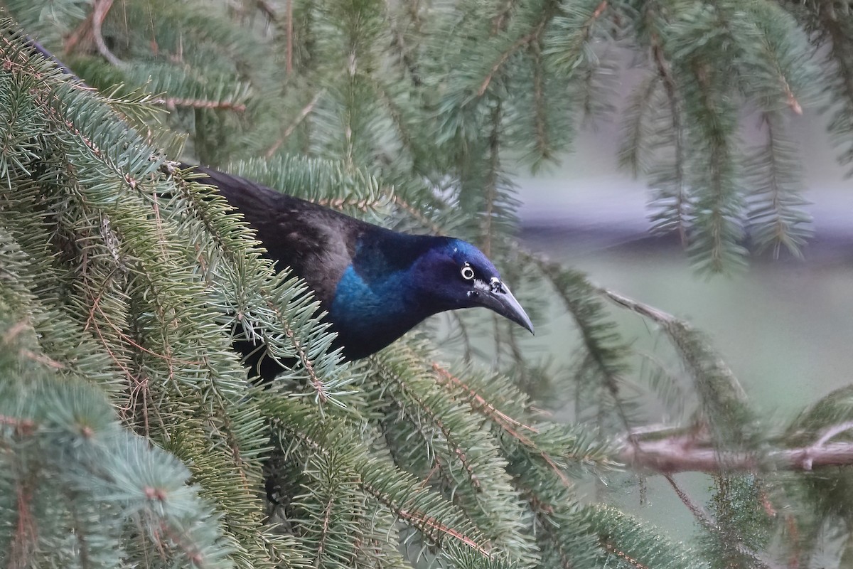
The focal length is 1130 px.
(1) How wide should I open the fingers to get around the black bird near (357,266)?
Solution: Around 85 millimetres
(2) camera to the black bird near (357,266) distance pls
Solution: Around 525 millimetres
